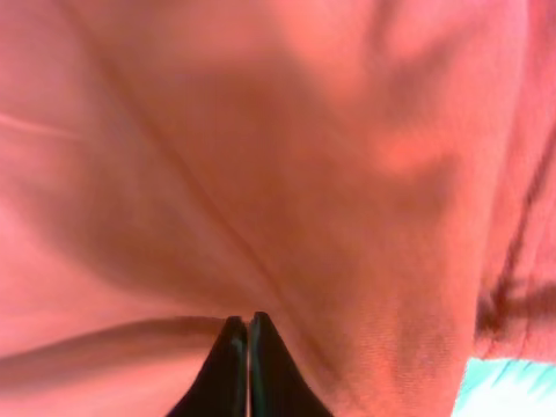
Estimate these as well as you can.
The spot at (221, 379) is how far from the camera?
6.3 centimeters.
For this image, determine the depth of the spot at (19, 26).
12.6 centimeters.
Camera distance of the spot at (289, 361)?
7.0 centimeters.
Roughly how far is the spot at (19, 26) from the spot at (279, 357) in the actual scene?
14.3 centimeters.
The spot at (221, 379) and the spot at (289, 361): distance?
1.3 centimeters.
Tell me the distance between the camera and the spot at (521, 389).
11.6 centimeters.
